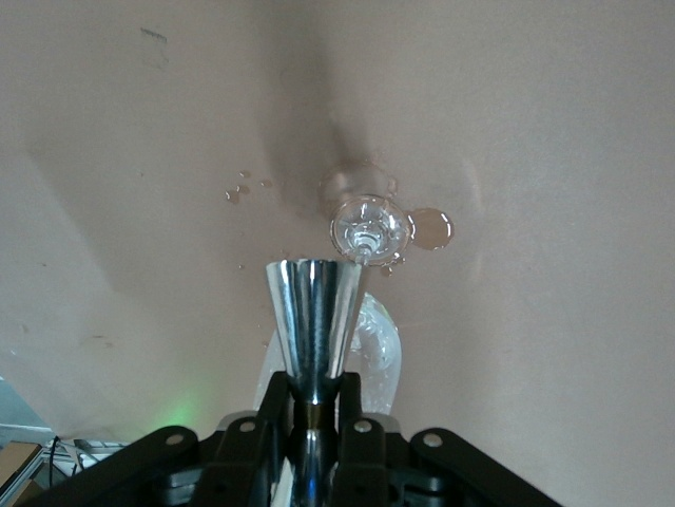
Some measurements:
The photo places the shiny metal jigger seen at <314, 318> at a depth of 14.5 centimeters.
The photo places the spot at <548, 374> at a depth of 40.2 centimeters.
The photo places the spot at <122, 41> at a depth of 30.0 centimeters.
The photo places the spot at <525, 372> at a depth of 40.6 centimeters.
The photo places the spot at <138, 48> at a depth of 30.0 centimeters.
The photo places the spot at <522, 35> at a depth of 24.8 centimeters.
The depth of the spot at <500, 199> exceeds that of the spot at <341, 399> by 17.2 centimeters.
Taking depth into account, the spot at <122, 41> and the spot at <525, 372> are 45.4 centimeters apart.
